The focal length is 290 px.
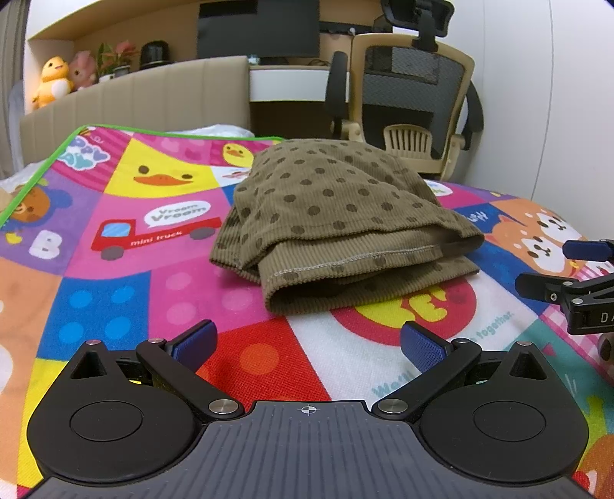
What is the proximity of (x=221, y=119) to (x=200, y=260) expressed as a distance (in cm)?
111.7

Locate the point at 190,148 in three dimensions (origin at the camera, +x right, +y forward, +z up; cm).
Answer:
(-28.5, 59.8, 24.4)

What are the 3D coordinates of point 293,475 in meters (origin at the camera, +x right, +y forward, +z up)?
(-0.003, 0.040, -0.040)

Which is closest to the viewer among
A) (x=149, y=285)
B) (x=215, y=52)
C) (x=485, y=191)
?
(x=149, y=285)

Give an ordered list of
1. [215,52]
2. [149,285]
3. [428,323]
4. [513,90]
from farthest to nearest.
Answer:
[215,52] > [513,90] > [149,285] > [428,323]

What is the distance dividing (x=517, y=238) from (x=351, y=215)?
0.250 metres

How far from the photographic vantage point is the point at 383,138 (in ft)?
3.191

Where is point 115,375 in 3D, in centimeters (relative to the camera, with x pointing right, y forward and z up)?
(-5.6, 6.3, -3.5)

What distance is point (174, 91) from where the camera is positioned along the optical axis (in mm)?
1033

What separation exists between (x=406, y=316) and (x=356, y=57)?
0.923m

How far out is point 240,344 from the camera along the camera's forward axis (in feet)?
0.540

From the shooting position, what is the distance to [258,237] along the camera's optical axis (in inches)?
8.14

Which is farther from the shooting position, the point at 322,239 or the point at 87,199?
the point at 87,199

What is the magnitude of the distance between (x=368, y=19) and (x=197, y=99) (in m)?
1.231

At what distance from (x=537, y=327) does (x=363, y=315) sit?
0.147 m

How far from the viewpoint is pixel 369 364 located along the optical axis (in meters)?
0.154

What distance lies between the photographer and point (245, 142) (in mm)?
753

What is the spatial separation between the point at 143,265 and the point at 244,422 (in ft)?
0.747

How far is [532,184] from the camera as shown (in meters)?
0.708

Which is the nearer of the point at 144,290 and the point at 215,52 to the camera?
the point at 144,290

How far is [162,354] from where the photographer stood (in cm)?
8.1

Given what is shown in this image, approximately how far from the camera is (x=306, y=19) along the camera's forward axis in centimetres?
126.6

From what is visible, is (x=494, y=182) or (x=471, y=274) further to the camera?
(x=494, y=182)
